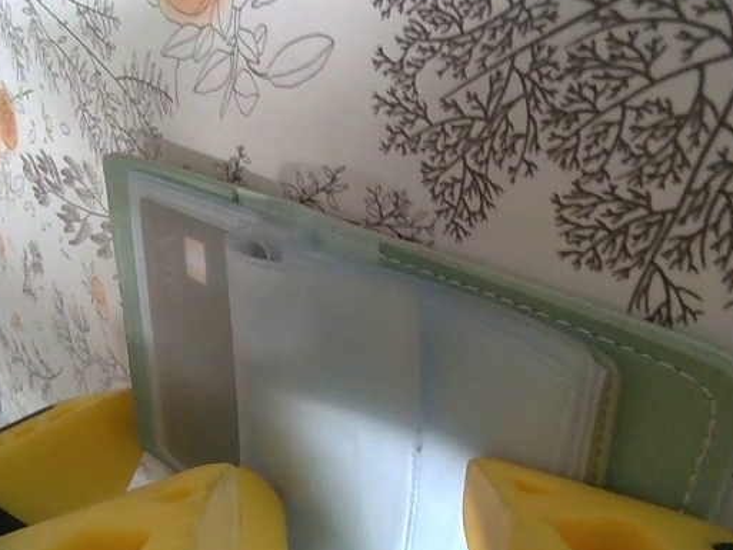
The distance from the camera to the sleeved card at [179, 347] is 0.155 m.
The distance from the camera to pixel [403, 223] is 0.100 m.
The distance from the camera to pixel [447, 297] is 0.093 m.
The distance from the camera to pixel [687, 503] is 0.076 m.
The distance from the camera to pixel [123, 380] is 0.217 m.
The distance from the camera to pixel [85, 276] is 0.221 m.
